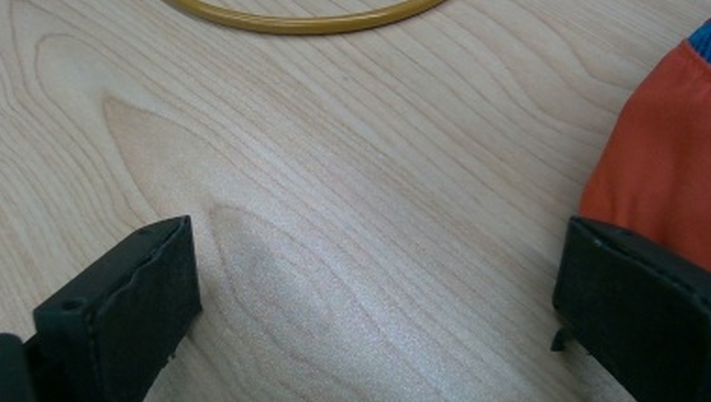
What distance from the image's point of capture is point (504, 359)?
9.3cm

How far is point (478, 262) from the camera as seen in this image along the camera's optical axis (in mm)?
105

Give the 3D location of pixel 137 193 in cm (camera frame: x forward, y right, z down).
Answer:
(11.2, -6.1, -0.2)

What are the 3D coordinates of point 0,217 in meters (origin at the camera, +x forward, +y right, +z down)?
(0.108, -0.098, 0.005)

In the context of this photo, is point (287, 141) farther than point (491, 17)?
No

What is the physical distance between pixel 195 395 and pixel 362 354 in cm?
3.8

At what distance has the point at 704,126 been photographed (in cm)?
8.1

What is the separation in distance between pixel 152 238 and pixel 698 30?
124mm

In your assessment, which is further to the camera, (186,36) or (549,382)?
(186,36)

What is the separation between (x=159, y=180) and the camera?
11.5 cm

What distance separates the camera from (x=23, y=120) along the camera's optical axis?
0.124 meters

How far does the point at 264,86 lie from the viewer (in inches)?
5.20

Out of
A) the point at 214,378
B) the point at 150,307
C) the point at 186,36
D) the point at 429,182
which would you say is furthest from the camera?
the point at 186,36

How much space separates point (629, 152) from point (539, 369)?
5.3 centimetres

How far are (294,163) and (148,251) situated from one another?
5.5 centimetres

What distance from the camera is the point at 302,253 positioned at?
10.5 centimetres

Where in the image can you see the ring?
[302, 21]

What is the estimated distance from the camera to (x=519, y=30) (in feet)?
0.485
